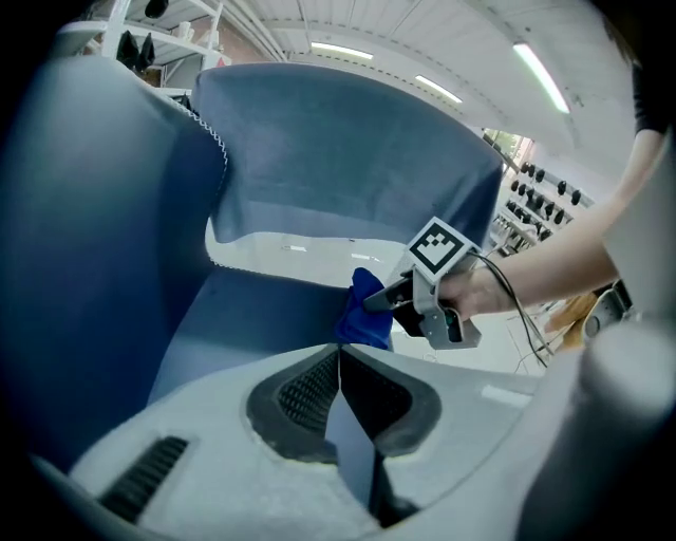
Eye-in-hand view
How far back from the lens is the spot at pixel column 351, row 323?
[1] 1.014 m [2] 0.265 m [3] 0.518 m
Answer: [2]
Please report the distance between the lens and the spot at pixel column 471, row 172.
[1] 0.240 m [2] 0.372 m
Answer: [1]
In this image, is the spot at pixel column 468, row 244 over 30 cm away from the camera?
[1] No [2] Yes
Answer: [1]
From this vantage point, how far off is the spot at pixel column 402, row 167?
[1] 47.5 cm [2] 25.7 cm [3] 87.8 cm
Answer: [2]
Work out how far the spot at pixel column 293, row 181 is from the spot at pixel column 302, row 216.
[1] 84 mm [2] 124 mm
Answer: [1]
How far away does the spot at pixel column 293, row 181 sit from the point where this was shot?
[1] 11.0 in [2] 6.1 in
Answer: [1]
